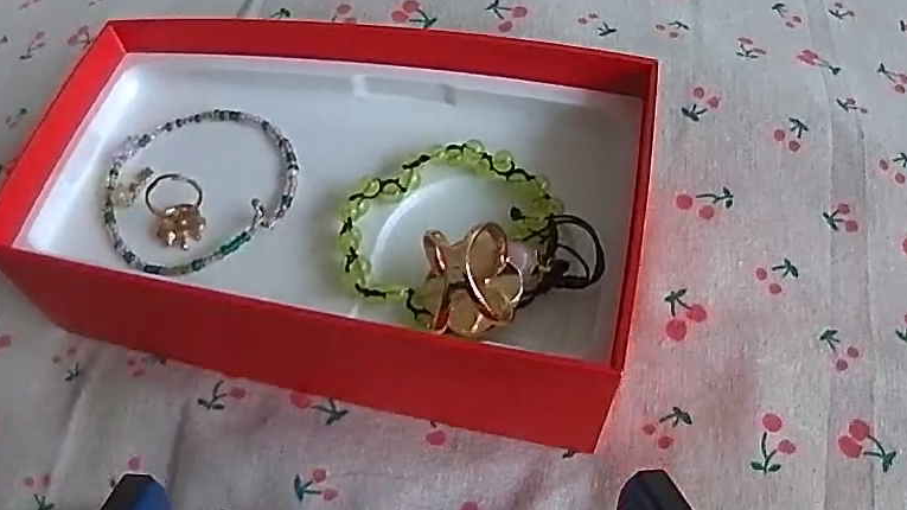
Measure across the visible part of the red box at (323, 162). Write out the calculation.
True size ≈ 10.6 cm
Edge pixels: (284, 388), (348, 25)
Size in the image = sqrt((348 - 284)^2 + (388 - 25)^2) = 369 px
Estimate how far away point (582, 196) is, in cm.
18.2
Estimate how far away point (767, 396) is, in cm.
18.1
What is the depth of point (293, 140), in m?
0.210
